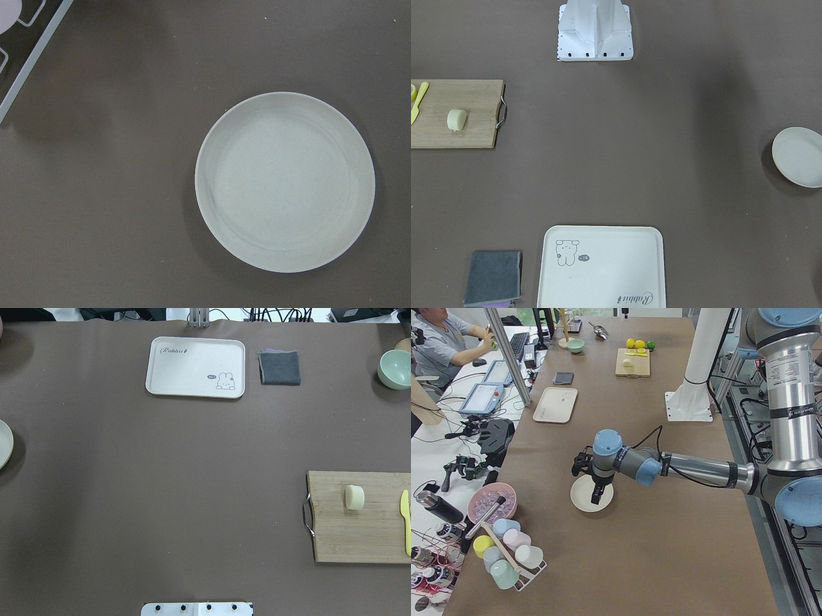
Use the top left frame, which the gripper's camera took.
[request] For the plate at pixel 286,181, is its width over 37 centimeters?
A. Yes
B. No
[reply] B.
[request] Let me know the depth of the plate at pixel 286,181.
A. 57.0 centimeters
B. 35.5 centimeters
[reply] B.
